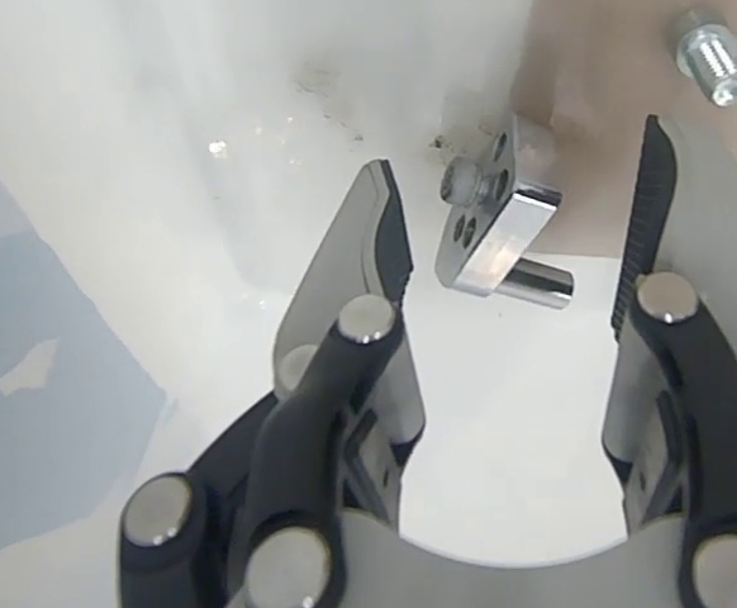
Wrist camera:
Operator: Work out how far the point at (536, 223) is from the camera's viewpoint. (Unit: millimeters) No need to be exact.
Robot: 118
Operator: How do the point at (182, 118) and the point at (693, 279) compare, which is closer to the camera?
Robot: point at (693, 279)
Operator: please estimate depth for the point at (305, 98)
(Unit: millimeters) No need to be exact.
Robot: 126
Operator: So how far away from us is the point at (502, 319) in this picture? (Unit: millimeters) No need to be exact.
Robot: 183
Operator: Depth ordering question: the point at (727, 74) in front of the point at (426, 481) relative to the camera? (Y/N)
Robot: Y.
